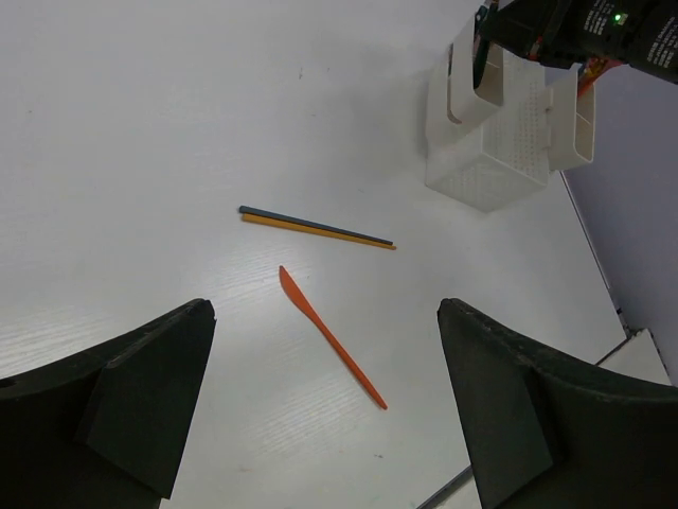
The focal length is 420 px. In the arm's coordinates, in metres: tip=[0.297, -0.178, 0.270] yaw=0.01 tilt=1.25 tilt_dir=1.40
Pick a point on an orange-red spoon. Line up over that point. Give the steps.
Orange-red spoon: at (288, 283)
Spot straight below the gripper: (198, 360)
Error right in the picture: about 0.081 m
Error up in the picture: about 0.079 m
Picture right, in the arm's axes = (cos(yaw), sin(yaw)) = (cos(0.01), sin(0.01)) = (1.000, 0.010)
Picture up, in the arm's axes = (-sin(yaw), cos(yaw)) = (-0.010, 1.000)
Move = error right * picture right + error up * picture up = 0.081 * (1.000, 0.010) + 0.079 * (-0.010, 1.000) = (0.080, 0.080) m
New position = tip + move = (0.297, -0.178) + (0.080, 0.080) = (0.377, -0.098) m
Distance to move = sqrt(0.080^2 + 0.080^2) = 0.113 m
Lined up already (within 0.02 m)? 0.113 >= 0.02, so no
